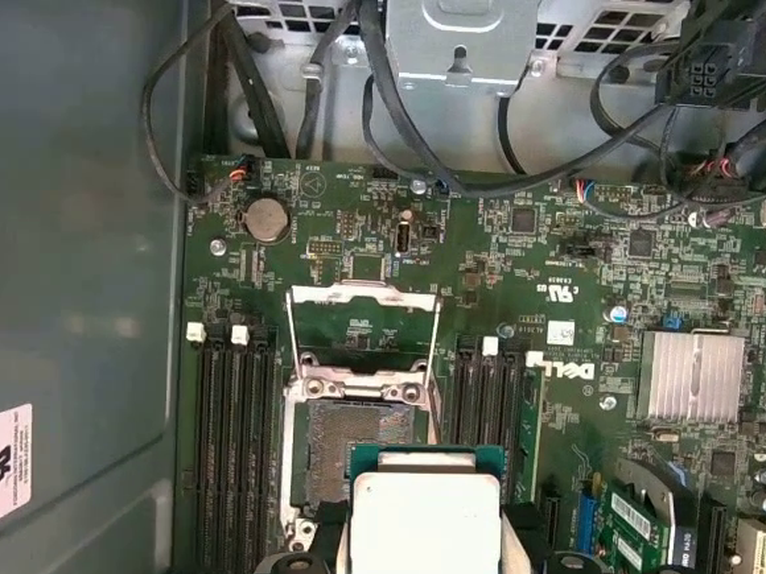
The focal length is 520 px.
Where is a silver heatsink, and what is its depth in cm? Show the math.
Position in the image: (691, 376)
Opposite edges: (641, 373), (741, 380)
Span in the image = √((741 - 641)² + (380 - 373)²) = 100 px
Physical span ≈ 4.7 cm
Distance from the camera = focal length · physical span / span in the image = 520 · 4.7 / 100 = 24.4 cm
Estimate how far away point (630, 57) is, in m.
0.244
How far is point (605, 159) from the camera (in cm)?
26.7
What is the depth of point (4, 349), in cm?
14.5
